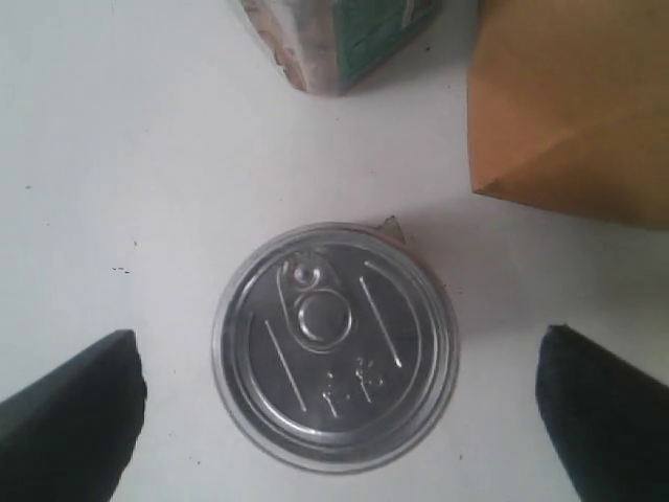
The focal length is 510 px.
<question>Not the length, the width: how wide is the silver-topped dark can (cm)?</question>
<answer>7.3</answer>
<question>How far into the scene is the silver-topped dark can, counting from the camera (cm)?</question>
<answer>15.4</answer>
